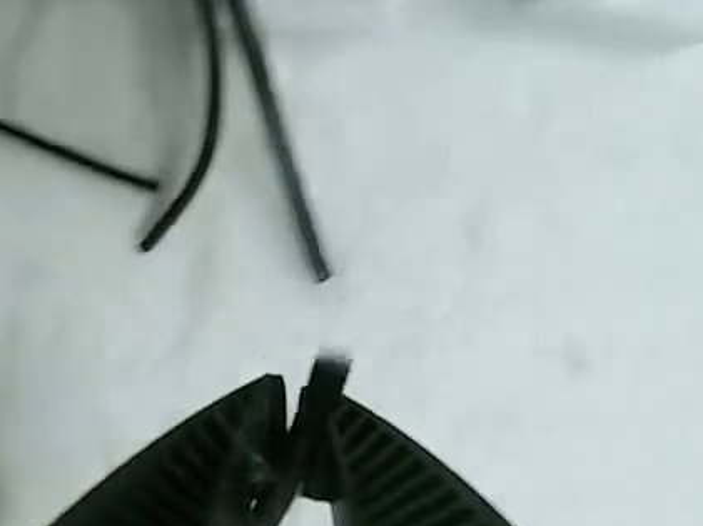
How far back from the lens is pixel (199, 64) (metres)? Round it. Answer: I'd say 0.19 m.
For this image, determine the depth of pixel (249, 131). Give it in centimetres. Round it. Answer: I'd estimate 20 cm.
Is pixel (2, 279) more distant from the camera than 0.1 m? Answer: Yes
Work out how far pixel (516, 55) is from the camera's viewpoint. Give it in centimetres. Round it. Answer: Pixel (516, 55) sits about 20 cm away.
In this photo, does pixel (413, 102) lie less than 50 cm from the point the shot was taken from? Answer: Yes
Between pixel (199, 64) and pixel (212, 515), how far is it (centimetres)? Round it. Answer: Around 13 cm.
